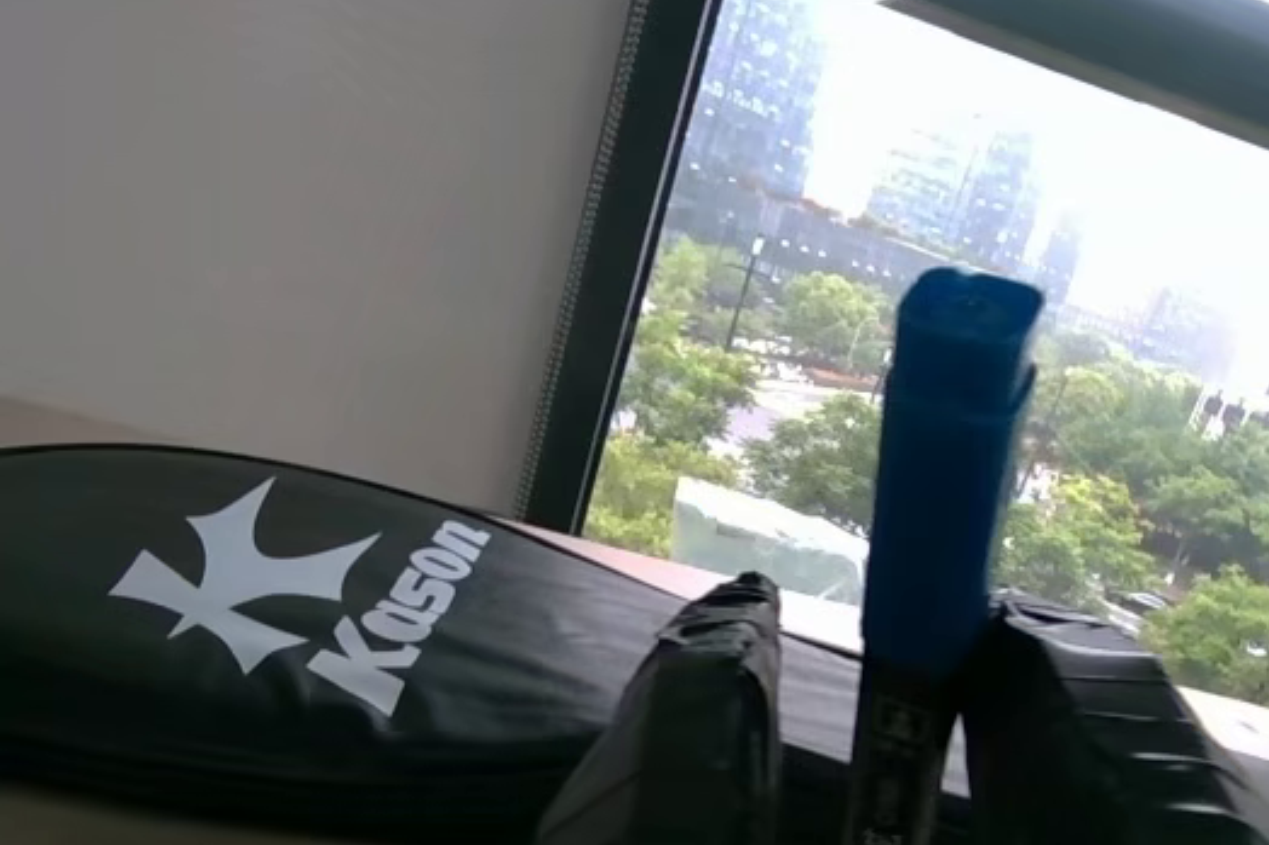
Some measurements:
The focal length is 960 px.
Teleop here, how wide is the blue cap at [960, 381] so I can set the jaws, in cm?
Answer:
1.1 cm
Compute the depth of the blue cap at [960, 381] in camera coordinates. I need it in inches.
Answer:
3.0 in
